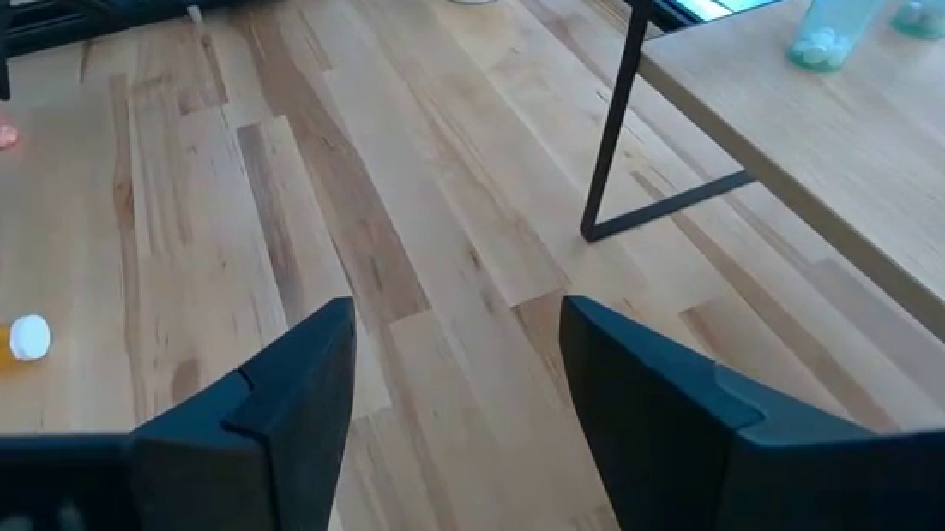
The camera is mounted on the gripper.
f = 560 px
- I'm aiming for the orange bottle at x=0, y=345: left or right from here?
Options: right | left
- left
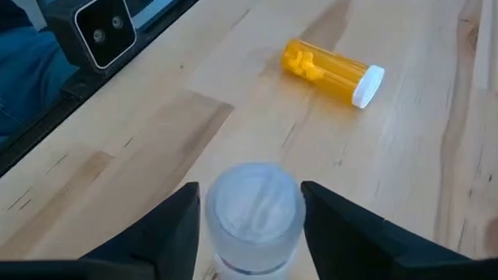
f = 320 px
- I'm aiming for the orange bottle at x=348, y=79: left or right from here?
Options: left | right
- right
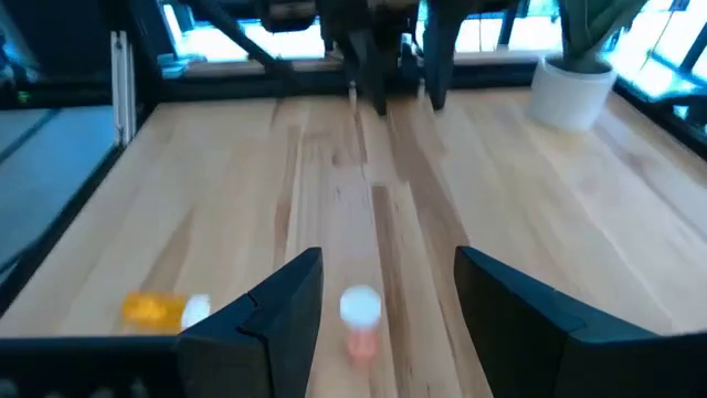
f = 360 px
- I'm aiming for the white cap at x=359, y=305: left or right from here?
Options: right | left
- left
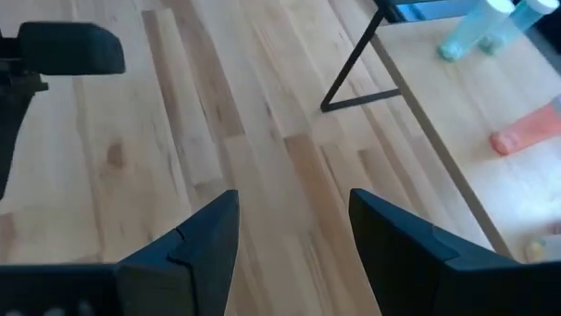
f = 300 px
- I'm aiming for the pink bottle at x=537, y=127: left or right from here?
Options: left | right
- right
